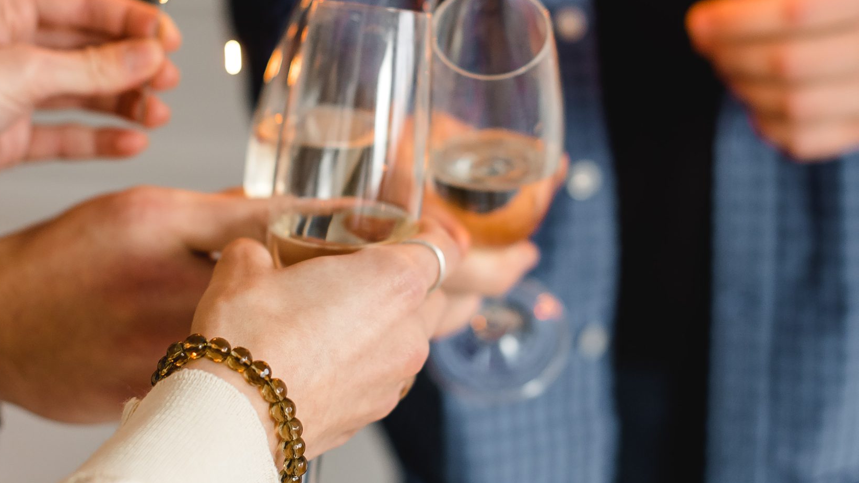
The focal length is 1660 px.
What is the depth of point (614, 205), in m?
0.956
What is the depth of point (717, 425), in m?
0.955
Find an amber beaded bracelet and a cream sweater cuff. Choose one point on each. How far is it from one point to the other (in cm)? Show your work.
Amber beaded bracelet: pixel (266, 390), depth ≈ 56.1 cm
Cream sweater cuff: pixel (193, 458), depth ≈ 53.5 cm
Offset across the image ≈ 2.8 cm
Depth offset = 56.1 - 53.5 = 2.6 cm
Total distance = √(offset across the image² + depth offset²) = √(2.8² + 2.6²) = 3.8 cm
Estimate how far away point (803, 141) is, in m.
0.849
